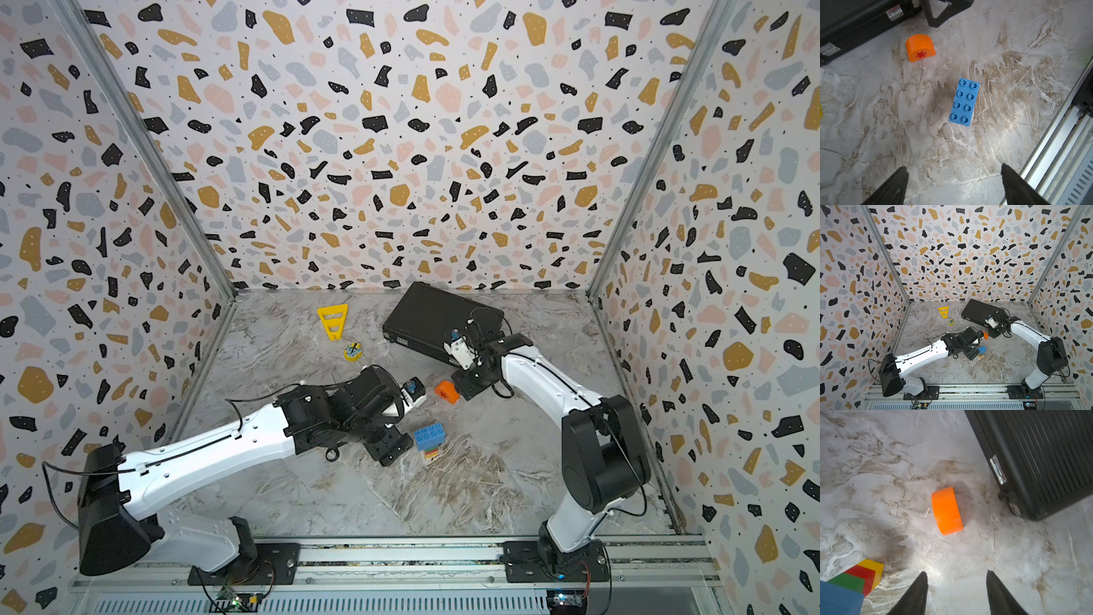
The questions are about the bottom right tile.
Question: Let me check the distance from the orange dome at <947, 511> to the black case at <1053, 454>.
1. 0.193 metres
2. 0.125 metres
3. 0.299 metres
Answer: 2. 0.125 metres

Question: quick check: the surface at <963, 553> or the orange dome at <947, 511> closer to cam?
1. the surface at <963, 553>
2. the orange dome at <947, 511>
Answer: 2. the orange dome at <947, 511>

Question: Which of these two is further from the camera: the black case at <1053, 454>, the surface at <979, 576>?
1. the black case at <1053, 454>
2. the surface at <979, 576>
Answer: 2. the surface at <979, 576>

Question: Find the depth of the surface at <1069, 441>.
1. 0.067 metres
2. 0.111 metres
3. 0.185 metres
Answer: 2. 0.111 metres

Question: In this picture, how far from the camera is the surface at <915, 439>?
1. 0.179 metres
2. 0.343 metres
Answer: 1. 0.179 metres

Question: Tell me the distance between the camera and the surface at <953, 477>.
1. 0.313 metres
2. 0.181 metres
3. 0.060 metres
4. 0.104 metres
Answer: 2. 0.181 metres

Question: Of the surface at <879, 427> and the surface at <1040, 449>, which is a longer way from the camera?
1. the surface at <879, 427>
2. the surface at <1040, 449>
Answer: 1. the surface at <879, 427>

